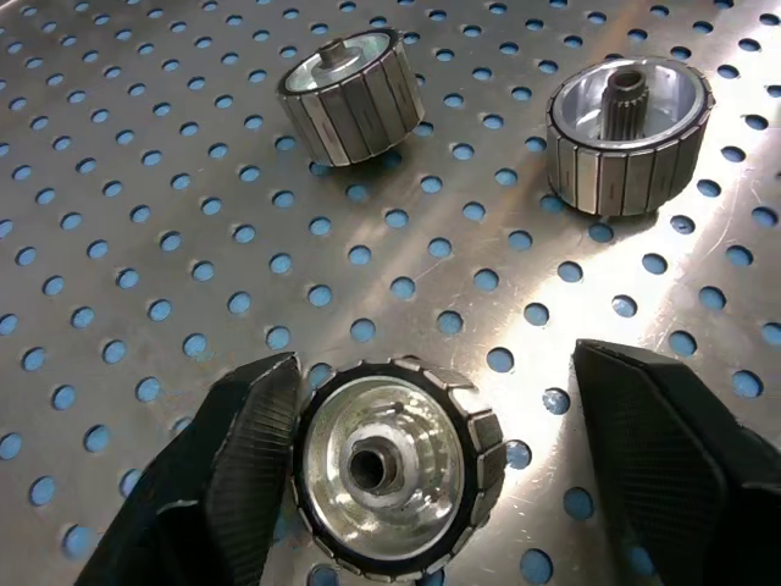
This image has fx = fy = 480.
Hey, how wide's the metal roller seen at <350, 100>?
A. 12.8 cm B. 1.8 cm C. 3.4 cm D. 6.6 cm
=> C
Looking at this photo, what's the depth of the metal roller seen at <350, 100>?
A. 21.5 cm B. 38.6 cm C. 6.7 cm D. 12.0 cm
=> D
